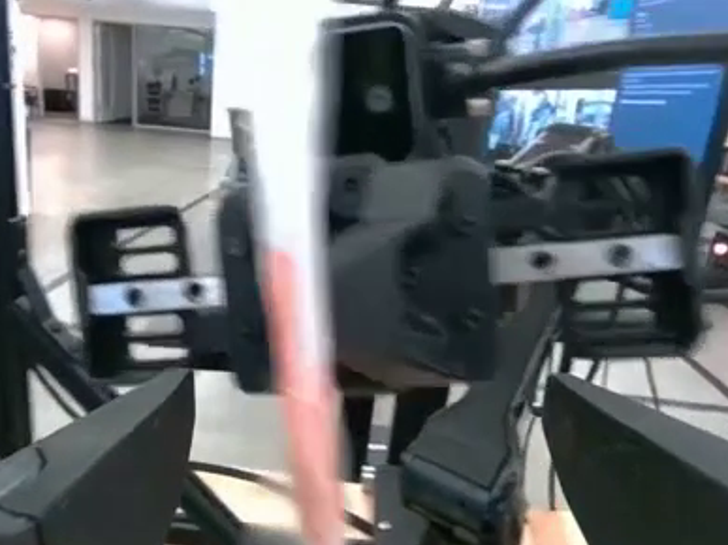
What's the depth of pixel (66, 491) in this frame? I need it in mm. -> Pixel (66, 491) sits about 60 millimeters away.
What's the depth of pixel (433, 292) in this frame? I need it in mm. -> Pixel (433, 292) sits about 156 millimeters away.
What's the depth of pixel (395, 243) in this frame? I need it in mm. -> Pixel (395, 243) sits about 141 millimeters away.
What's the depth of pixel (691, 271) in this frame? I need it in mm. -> Pixel (691, 271) sits about 170 millimeters away.
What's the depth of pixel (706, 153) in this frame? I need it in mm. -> Pixel (706, 153) sits about 647 millimeters away.
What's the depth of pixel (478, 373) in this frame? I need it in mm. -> Pixel (478, 373) sits about 159 millimeters away.
